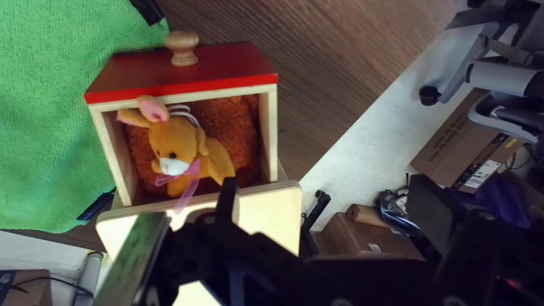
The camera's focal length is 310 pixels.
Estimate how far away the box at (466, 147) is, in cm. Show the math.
Physical size ≈ 29.2 cm
Edge pixels: (443, 124), (492, 173)
Size in pixels = sqrt((492 - 443)^2 + (173 - 124)^2) = 69 px
Depth = focal length * physical size / size in pixels = 310 * 29.2 / 69 = 131.2 cm
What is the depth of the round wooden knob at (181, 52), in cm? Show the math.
Physical size ≈ 2.3 cm
Edge pixels: (181, 31), (181, 66)
Size in pixels = 66 - 31 = 35 px
Depth = focal length * physical size / size in pixels = 310 * 2.3 / 35 = 20.4 cm
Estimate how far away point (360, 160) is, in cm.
132.1
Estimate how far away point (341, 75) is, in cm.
30.9
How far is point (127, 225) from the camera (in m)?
0.224
